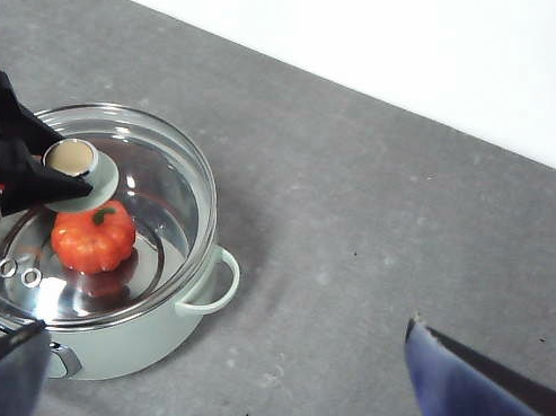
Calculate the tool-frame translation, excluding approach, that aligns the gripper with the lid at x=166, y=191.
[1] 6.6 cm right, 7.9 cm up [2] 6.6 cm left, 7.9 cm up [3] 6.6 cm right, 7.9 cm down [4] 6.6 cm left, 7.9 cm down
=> [4] 6.6 cm left, 7.9 cm down
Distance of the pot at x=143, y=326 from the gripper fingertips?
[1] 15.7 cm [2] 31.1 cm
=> [2] 31.1 cm
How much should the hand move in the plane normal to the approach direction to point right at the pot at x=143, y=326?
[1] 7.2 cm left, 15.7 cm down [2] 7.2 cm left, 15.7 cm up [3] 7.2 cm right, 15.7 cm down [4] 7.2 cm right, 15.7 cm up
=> [1] 7.2 cm left, 15.7 cm down
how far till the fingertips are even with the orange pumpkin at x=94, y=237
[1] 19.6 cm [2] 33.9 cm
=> [2] 33.9 cm
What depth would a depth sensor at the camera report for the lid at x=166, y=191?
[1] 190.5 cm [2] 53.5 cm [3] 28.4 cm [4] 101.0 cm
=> [2] 53.5 cm
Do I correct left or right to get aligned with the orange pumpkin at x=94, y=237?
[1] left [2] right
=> [1] left
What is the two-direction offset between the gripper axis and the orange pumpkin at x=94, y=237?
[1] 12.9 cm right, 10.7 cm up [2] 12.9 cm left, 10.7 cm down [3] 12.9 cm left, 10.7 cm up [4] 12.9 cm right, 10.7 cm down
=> [2] 12.9 cm left, 10.7 cm down
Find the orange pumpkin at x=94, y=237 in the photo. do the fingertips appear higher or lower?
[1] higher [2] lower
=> [2] lower
